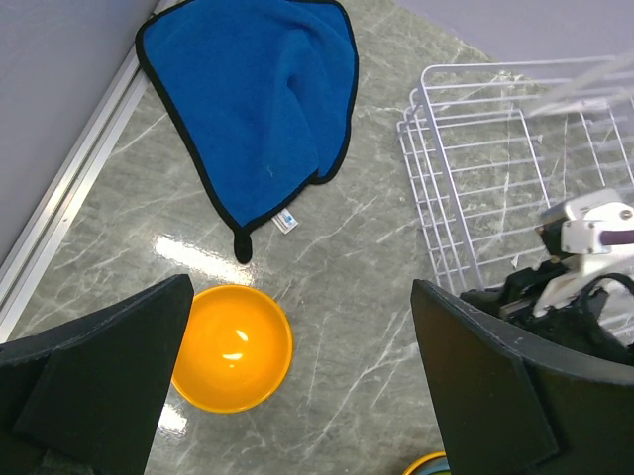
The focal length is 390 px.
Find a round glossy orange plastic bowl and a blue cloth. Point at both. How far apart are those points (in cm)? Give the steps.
Round glossy orange plastic bowl: at (236, 346), depth ≈ 38.2 cm
Blue cloth: at (254, 76), depth ≈ 45.7 cm
Offset across the image ≈ 29.9 cm
Depth offset = 45.7 − 38.2 = 7.5 cm
Distance = √(offset across the image² + depth offset²) = √(29.9² + 7.5²) = 30.8 cm
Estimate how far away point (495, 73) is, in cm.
56.5
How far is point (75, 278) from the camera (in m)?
0.375
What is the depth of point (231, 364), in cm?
37.7
